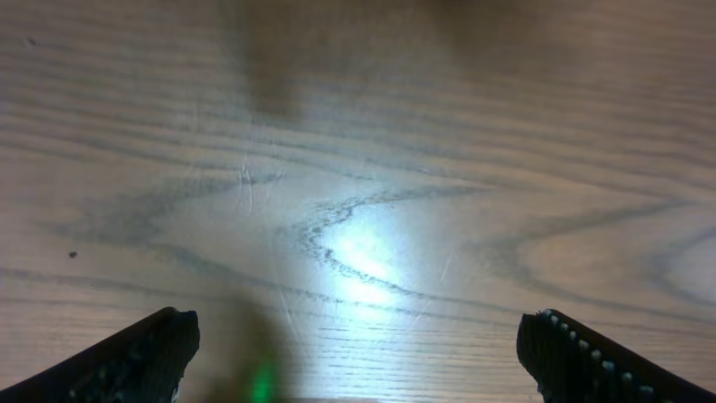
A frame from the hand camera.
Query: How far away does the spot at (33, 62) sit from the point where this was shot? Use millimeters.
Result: The spot at (33, 62) sits about 154 mm away.
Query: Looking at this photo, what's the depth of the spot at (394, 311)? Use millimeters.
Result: About 222 mm.
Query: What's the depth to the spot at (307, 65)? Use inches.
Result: Depth: 6.3 in.
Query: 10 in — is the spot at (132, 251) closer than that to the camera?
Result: Yes
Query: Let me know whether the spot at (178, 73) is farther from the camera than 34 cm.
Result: No
